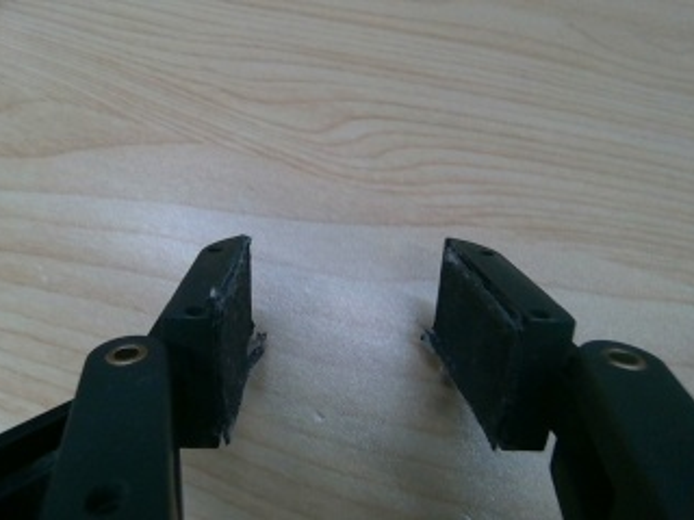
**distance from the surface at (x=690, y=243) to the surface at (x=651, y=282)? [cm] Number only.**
1.8

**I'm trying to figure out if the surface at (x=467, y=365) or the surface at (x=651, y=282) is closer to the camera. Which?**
surface at (x=467, y=365)

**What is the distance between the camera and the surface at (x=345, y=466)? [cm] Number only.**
9.5

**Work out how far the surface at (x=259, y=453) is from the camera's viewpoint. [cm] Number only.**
9.5

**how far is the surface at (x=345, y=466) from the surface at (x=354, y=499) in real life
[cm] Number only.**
0.6

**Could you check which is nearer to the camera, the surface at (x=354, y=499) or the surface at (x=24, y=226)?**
surface at (x=354, y=499)

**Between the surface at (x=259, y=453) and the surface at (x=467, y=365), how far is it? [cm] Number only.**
4.5

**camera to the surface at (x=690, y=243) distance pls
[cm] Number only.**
12.7

